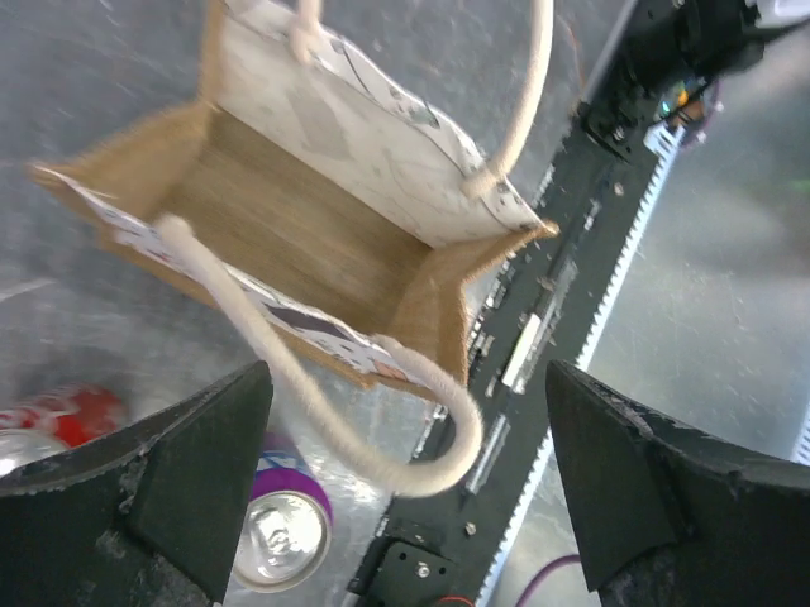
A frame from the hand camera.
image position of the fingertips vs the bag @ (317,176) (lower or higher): lower
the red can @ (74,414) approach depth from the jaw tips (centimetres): 3.5
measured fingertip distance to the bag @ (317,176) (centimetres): 26.7
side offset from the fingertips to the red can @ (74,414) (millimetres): left: 169
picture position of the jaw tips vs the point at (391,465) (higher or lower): higher
